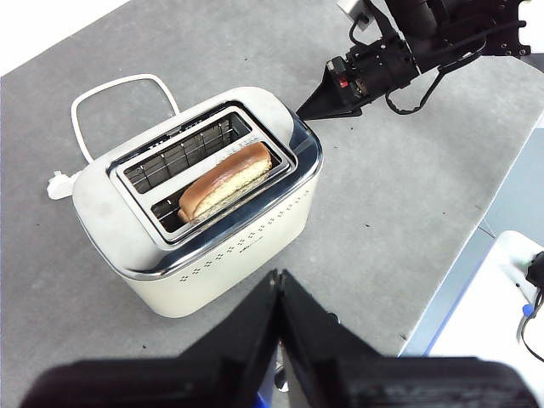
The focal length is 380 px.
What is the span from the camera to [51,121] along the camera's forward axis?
0.636 meters

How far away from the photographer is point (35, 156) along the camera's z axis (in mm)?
602

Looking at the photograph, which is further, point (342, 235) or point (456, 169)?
point (456, 169)

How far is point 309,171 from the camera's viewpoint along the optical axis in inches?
16.16

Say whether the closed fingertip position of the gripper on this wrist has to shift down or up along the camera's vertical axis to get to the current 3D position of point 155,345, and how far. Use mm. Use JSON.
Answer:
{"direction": "down", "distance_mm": 149}

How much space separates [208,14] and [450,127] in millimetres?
517

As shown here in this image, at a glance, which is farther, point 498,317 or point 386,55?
point 498,317

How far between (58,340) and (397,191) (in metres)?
0.515

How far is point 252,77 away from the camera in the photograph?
2.330 feet

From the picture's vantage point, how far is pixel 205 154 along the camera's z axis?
0.470m

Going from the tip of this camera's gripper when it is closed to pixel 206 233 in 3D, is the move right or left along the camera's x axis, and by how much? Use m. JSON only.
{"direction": "left", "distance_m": 0.068}

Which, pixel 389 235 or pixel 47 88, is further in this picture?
pixel 47 88

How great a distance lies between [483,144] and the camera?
2.195 ft

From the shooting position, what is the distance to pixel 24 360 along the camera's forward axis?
465 mm

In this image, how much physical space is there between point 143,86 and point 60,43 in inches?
7.60

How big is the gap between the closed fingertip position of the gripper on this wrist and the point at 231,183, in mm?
257

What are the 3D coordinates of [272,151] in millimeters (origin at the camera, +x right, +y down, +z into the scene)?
(-7, -58, 424)

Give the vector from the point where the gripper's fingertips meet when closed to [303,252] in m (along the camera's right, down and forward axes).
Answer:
(0.035, 0.043, 0.422)

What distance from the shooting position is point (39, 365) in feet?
1.521

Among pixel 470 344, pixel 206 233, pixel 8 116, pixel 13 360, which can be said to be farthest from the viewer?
pixel 8 116

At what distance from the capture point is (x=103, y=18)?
0.758 metres

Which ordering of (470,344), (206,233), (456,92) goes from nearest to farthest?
(206,233)
(470,344)
(456,92)

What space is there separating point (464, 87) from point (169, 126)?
0.577 meters

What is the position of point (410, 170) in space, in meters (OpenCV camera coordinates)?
(0.217, -0.056, 0.635)

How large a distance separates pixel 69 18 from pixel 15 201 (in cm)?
36.6

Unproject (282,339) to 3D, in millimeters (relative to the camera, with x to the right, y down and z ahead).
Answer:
(1, 39, 111)

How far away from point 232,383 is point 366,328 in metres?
0.482
